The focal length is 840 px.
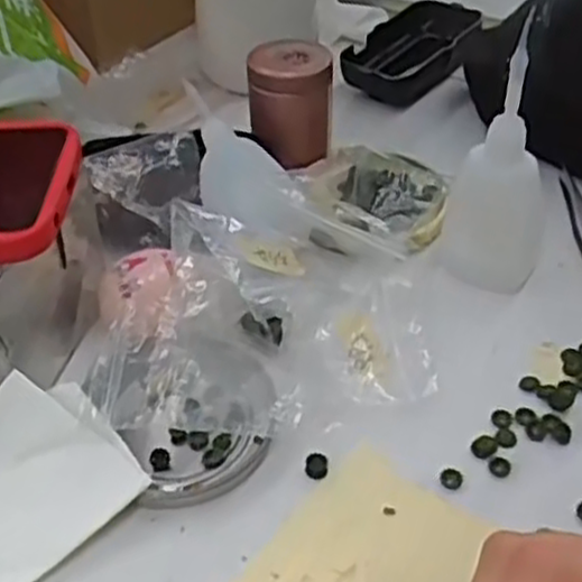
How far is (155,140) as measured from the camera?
0.418 metres

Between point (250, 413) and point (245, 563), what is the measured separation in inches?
2.43

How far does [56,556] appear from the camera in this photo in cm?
29.2

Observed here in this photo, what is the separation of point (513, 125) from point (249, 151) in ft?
0.431

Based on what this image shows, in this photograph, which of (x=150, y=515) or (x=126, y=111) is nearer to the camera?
(x=150, y=515)

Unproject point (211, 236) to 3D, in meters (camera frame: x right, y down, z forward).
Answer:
(-0.032, -0.022, 0.339)

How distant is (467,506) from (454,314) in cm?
9.5

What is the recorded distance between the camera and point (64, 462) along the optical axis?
1.014ft

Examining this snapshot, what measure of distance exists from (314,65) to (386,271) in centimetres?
11.7

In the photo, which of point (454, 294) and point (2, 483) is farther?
point (454, 294)

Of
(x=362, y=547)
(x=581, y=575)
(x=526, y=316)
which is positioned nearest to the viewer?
(x=581, y=575)

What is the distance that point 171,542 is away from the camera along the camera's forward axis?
301mm

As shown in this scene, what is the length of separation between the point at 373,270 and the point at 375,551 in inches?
5.56

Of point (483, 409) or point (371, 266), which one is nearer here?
point (483, 409)

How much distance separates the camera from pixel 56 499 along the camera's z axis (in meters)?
0.302

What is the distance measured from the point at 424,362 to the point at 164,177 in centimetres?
15.9

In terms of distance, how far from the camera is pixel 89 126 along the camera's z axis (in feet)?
1.525

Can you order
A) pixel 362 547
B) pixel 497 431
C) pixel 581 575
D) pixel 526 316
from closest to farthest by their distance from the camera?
1. pixel 581 575
2. pixel 362 547
3. pixel 497 431
4. pixel 526 316

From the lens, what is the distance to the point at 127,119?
50.6cm

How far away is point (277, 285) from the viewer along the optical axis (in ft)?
1.163

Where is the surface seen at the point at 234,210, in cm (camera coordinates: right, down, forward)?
(-2.7, -3.9, 40.1)

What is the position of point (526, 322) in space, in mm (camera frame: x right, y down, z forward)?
(104, 14, 373)

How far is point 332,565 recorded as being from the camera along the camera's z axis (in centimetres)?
29.2
